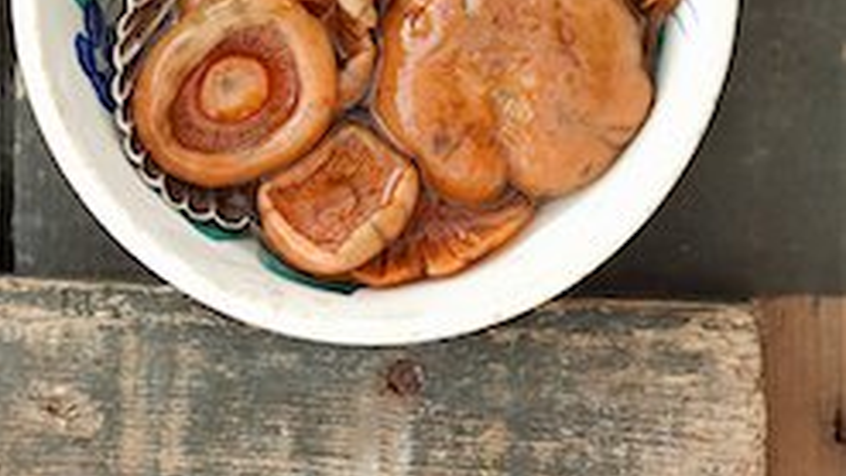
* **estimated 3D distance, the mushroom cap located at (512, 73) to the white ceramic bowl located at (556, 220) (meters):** 0.03
